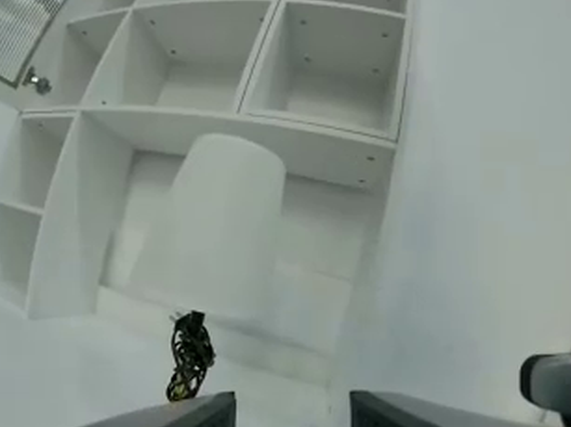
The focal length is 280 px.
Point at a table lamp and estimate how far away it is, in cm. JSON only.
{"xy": [220, 221], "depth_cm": 24.8}
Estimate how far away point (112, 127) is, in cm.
60.1
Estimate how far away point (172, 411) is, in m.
0.09
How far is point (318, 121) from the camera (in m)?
0.46
